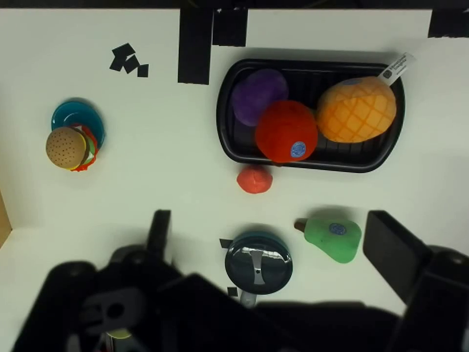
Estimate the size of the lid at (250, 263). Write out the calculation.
Real size ≈ 11.1 cm
Endpoints: (225, 263), (291, 263)
Apparent size = 291 − 225 = 66 px
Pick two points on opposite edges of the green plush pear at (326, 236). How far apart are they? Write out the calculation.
Real size ≈ 5.1 cm
Endpoints: (319, 248), (338, 220)
Apparent size = √((338 − 319)² + (248 − 220)²) = 34 px
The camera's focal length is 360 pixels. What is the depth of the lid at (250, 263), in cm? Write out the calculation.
Depth = focal length × real size / apparent size = 360 × 11.1 / 66 = 60.5 cm
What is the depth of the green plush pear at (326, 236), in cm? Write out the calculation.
Depth = focal length × real size / apparent size = 360 × 5.1 / 34 = 54.0 cm
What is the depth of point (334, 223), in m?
0.543
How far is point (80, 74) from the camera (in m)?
0.591
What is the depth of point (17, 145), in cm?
65.9
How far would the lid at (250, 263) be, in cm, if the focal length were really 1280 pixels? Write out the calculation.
Depth = focal length × real size / apparent size = 1280 × 11.1 / 66 = 215.3 cm
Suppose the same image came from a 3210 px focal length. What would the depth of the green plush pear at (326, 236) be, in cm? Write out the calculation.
Depth = focal length × real size / apparent size = 3210 × 5.1 / 34 = 481.5 cm
